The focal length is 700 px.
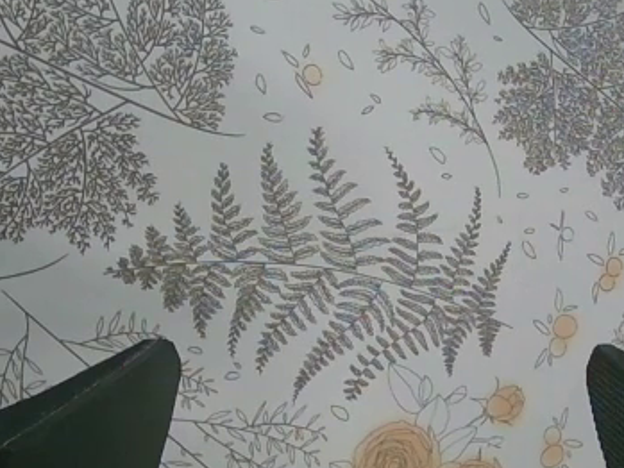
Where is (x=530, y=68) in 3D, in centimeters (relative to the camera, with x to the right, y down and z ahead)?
(9.0, -6.8, 28.5)

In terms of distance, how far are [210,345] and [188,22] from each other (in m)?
0.112

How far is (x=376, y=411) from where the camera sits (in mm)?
277

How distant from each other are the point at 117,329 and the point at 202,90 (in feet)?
0.285

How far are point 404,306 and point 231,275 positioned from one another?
2.78 inches

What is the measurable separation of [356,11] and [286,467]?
0.173 m

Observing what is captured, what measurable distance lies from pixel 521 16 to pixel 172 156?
0.492 feet

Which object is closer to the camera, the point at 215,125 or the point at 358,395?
the point at 215,125

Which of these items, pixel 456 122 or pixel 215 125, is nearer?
pixel 215 125

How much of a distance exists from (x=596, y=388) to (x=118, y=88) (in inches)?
6.94

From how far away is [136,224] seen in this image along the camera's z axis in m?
0.244

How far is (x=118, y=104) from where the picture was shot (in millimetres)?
240

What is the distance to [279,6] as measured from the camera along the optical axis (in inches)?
9.96

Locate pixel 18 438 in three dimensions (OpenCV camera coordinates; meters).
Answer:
(-0.038, 0.027, 0.094)

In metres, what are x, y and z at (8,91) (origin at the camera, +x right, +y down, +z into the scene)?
(-0.094, -0.044, 0.230)

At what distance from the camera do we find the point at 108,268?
9.56 inches

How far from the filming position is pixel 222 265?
0.254m

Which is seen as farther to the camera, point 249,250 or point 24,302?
point 249,250

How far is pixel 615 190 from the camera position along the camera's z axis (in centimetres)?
30.4

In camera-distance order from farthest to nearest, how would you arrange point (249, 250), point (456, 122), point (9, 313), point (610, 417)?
point (456, 122) > point (249, 250) > point (9, 313) > point (610, 417)

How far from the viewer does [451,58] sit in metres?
0.274

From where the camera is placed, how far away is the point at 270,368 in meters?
0.263

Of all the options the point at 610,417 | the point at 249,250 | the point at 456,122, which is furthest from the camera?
the point at 456,122
